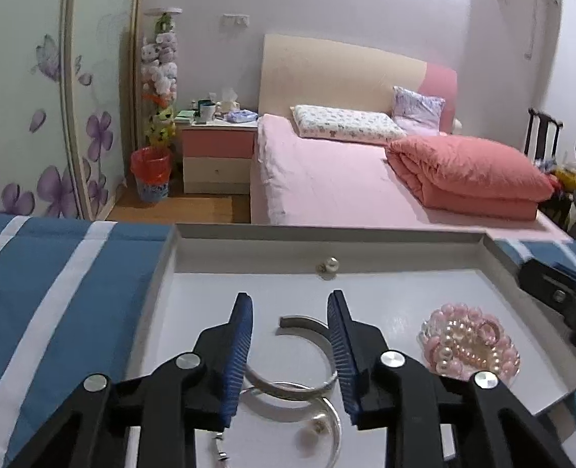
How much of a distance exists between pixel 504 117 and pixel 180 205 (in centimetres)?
276.3

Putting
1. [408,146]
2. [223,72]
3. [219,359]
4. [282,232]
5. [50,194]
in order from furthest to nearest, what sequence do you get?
[223,72] → [408,146] → [50,194] → [282,232] → [219,359]

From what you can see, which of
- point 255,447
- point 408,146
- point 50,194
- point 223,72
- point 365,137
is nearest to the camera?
point 255,447

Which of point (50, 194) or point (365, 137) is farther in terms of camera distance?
point (365, 137)

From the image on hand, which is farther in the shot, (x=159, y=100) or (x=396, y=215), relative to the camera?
(x=159, y=100)

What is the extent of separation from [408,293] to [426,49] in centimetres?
232.6

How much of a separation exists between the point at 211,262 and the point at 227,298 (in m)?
0.042

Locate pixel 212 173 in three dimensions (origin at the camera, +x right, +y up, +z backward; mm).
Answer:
(-463, 370, -1861)

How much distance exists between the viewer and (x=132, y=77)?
5.517 feet

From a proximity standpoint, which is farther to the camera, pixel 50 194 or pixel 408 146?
pixel 408 146

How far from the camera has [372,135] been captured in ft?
5.520

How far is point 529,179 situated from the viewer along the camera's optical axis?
104.0 cm

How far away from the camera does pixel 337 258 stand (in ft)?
0.933

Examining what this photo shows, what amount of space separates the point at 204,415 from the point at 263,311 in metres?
0.168

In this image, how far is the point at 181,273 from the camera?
9.94 inches

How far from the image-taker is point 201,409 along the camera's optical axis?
0.209ft

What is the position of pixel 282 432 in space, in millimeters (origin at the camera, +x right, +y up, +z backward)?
(-3, -111, -151)

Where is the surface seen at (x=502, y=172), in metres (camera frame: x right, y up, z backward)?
(0.875, 0.243, -1.042)

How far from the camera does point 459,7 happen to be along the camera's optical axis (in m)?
1.679

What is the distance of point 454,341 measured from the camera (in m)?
0.201

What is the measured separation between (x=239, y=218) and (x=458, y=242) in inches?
59.58

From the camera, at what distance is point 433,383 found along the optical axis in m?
0.067

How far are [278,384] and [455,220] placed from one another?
1128 millimetres
